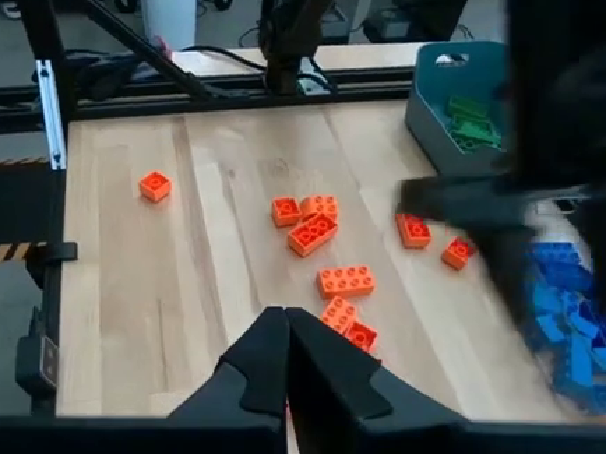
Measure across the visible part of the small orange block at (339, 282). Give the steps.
Real size: about 7.0 cm
Opposite edges: (317, 284), (373, 279)
Apparent size = sqrt((373 - 317)^2 + (284 - 279)^2) = 56 px
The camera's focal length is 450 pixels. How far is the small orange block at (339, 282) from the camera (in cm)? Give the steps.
Depth = focal length * real size / apparent size = 450 * 7.0 / 56 = 56.2 cm
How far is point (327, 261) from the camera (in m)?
0.588
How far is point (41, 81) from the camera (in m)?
0.632
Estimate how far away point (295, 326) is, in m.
0.092
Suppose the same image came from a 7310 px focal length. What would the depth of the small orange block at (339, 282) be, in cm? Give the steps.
Depth = focal length * real size / apparent size = 7310 * 7.0 / 56 = 913.8 cm
